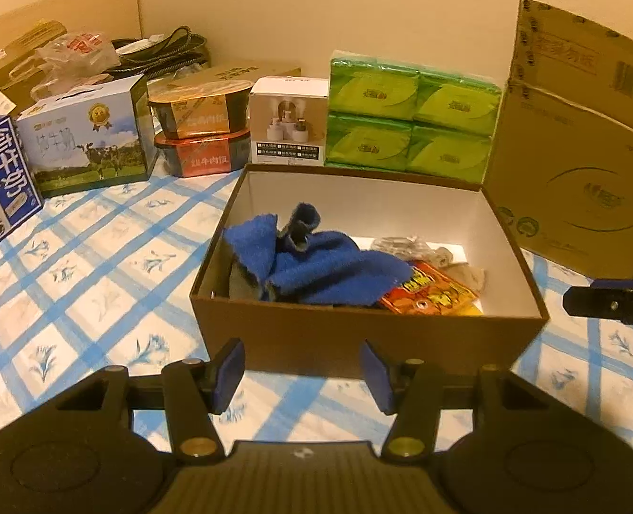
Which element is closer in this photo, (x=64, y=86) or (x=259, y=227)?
(x=259, y=227)

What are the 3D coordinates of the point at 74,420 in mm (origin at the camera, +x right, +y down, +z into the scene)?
(-52, 36, 58)

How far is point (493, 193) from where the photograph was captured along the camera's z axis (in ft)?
1.72

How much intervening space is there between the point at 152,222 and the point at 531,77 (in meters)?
0.64

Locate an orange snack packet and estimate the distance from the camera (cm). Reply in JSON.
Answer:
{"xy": [428, 293], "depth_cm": 40.9}

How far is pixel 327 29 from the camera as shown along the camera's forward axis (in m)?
0.99

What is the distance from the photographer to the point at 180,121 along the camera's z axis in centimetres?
58.8

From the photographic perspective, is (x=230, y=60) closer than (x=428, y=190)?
No

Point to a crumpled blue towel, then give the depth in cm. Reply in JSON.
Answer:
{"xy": [323, 267], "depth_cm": 37.9}

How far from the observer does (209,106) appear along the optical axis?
0.58 metres

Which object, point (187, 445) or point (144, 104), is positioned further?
point (144, 104)

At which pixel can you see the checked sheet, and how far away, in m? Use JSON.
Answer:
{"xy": [77, 290], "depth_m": 0.431}

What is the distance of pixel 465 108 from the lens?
18.39 inches

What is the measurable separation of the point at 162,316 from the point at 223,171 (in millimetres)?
363

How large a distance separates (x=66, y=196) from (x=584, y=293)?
2.769 feet

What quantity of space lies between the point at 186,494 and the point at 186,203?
0.61m

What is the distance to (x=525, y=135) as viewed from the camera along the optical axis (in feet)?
1.44

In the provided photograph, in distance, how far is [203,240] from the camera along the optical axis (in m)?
0.53

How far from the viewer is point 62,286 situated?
43.5 centimetres

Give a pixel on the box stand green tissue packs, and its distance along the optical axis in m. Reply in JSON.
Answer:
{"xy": [407, 114], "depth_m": 0.490}

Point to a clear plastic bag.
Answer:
(399, 245)

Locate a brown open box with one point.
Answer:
(361, 333)

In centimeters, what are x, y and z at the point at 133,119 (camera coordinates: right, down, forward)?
(-34.5, -26.2, 57.1)
